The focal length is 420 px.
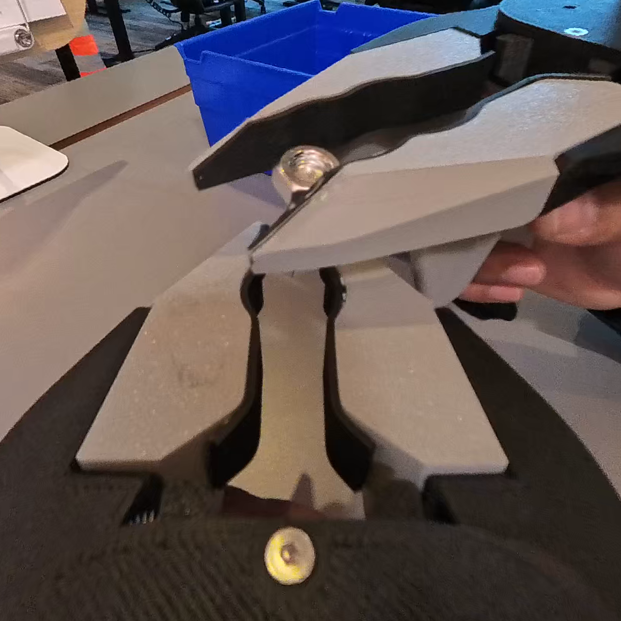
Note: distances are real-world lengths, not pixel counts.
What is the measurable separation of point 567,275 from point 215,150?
15.5 centimetres

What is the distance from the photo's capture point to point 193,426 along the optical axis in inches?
2.78

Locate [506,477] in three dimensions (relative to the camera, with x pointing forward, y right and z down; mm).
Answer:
(67, 29, 24)

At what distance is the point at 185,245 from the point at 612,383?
281mm

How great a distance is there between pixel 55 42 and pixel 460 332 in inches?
15.60

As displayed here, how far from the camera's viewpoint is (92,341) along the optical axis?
0.25m

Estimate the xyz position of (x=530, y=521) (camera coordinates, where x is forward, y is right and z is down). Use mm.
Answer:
(62, 30, 28)

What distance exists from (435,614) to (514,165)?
2.98 inches

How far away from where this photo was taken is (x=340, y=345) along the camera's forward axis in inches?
3.42

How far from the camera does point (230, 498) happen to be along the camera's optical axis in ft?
0.64

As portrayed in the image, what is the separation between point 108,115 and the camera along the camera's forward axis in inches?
18.36

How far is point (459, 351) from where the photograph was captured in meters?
0.09

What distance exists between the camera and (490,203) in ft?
0.28

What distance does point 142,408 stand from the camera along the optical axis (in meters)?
0.07

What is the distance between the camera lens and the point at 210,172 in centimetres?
10.4

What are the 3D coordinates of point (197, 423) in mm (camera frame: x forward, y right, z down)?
(71, -19, 18)
